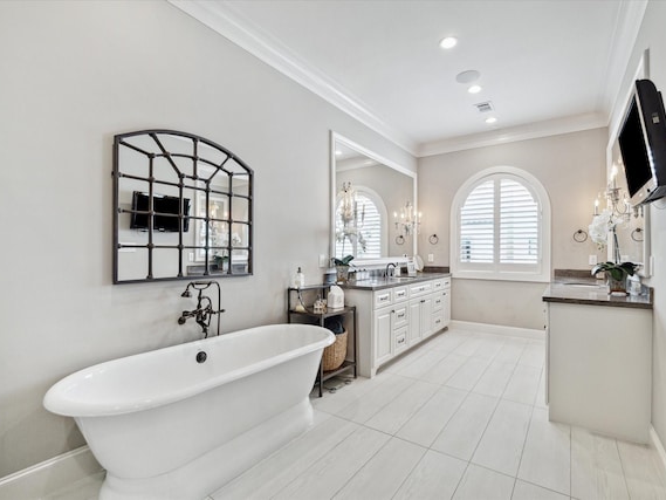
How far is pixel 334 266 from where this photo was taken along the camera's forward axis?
3.58 m

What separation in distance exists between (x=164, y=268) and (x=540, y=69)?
12.1 feet

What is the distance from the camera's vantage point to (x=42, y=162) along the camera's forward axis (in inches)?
70.5

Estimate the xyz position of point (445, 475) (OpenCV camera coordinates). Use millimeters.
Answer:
(609, 1220, 1829)

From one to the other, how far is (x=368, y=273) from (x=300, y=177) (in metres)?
1.61

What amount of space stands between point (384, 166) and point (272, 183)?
6.86 ft

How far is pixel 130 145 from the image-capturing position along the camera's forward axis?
2090 mm

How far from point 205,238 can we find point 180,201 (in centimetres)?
30

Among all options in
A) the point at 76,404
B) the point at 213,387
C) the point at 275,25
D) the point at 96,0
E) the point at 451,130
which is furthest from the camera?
the point at 451,130

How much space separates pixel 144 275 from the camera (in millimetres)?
2162

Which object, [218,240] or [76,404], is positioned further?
[218,240]

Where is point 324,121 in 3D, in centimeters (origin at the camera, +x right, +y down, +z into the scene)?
(-8, -134, 359)

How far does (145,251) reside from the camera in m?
2.18

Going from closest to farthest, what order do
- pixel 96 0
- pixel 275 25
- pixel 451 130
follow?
pixel 96 0 → pixel 275 25 → pixel 451 130

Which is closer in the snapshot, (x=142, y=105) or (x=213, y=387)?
(x=213, y=387)

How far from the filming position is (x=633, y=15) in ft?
7.82

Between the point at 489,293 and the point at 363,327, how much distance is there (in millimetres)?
2493

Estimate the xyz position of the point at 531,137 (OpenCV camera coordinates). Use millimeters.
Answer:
(2709, -1527, 4558)

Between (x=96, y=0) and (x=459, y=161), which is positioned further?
(x=459, y=161)

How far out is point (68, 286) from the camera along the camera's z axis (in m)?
1.87

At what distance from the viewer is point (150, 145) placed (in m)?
2.20

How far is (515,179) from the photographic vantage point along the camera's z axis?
4670mm

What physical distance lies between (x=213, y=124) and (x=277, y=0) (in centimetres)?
97
